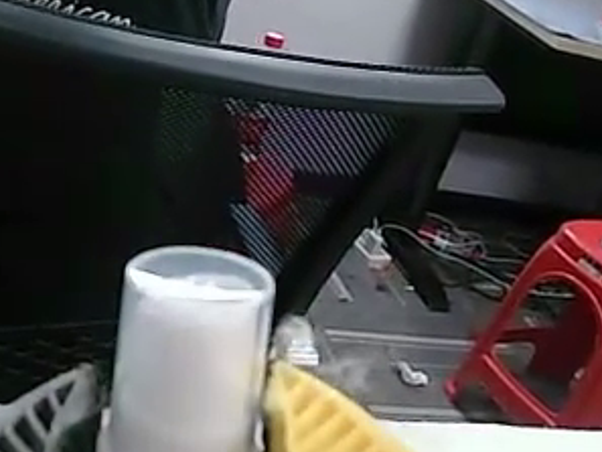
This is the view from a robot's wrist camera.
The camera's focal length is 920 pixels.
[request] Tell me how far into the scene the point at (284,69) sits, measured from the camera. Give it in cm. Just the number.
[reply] 45.7
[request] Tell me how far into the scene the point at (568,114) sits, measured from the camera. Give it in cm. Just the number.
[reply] 238.7
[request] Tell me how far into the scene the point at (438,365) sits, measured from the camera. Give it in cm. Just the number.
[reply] 188.9
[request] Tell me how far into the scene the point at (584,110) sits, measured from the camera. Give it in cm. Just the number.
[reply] 239.1
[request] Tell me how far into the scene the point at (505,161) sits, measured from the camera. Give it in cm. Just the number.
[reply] 244.6
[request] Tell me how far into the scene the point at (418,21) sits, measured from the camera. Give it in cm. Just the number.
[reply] 238.4
